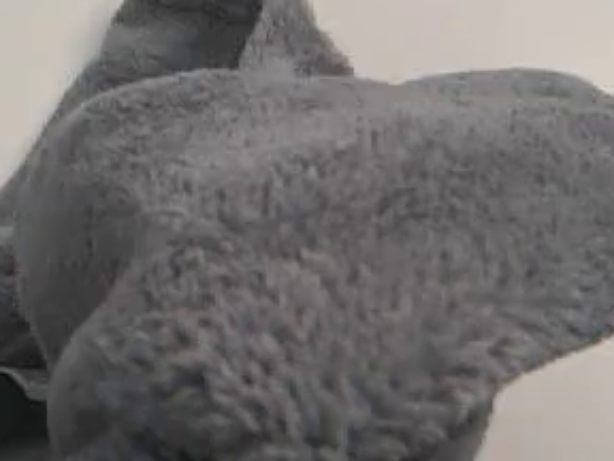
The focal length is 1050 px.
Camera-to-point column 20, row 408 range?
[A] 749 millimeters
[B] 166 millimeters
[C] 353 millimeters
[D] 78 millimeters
C

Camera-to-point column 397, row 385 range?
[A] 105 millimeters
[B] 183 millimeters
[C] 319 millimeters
A

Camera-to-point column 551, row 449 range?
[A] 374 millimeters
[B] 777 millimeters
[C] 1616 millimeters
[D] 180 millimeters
A

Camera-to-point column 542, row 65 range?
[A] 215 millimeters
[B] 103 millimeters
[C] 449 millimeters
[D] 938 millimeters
C

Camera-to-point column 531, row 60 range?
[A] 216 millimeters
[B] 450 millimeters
B

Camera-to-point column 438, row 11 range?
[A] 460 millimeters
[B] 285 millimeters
A

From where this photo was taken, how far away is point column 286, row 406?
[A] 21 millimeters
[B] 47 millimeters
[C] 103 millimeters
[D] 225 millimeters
C

